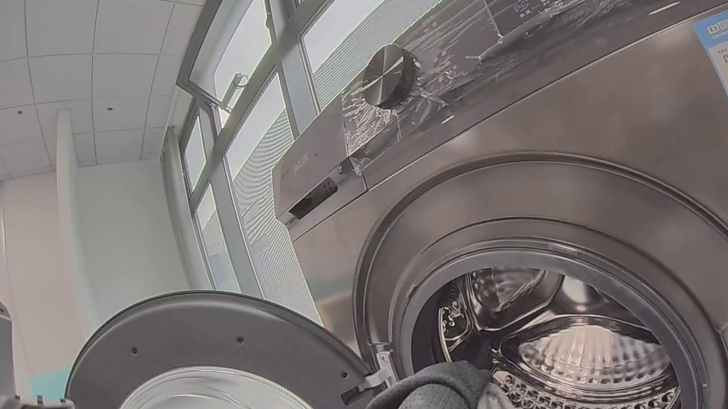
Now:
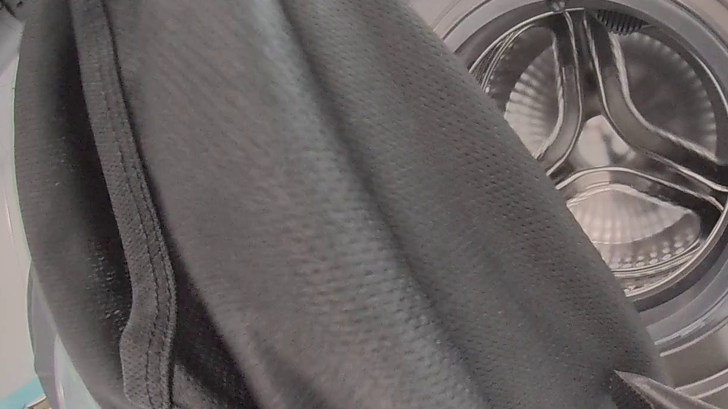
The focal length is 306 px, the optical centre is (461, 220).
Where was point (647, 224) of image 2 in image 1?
[621, 358]
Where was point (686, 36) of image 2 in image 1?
[642, 320]
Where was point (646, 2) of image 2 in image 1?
[613, 288]
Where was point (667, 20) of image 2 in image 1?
[628, 305]
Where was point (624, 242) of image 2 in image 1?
[599, 371]
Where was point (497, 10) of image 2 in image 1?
[481, 264]
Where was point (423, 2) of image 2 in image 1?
[414, 226]
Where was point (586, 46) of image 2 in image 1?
hidden
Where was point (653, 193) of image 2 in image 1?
[626, 334]
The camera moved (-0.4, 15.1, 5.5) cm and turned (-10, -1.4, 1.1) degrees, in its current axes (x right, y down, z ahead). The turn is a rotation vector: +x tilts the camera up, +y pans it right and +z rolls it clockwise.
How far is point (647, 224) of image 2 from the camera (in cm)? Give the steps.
In image 1: (621, 358)
Lens distortion: too large to triangulate
Estimated depth ≈ 46.6 cm
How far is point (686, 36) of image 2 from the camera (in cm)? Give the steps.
In image 1: (642, 320)
Lens distortion: too large to triangulate
Estimated depth ≈ 14.8 cm
